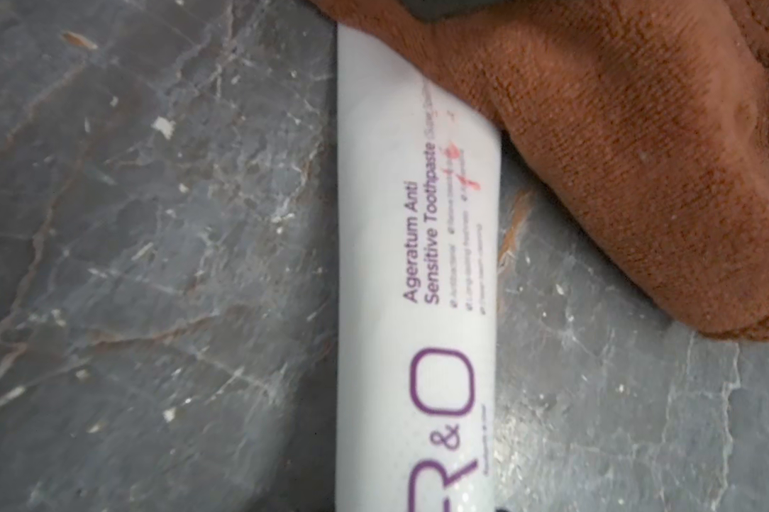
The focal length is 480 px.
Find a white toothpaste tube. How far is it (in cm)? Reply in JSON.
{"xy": [419, 148], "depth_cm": 10.6}
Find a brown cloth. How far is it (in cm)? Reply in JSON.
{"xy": [637, 77], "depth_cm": 10.9}
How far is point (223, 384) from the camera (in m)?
0.099
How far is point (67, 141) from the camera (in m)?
0.100
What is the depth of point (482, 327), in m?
0.094
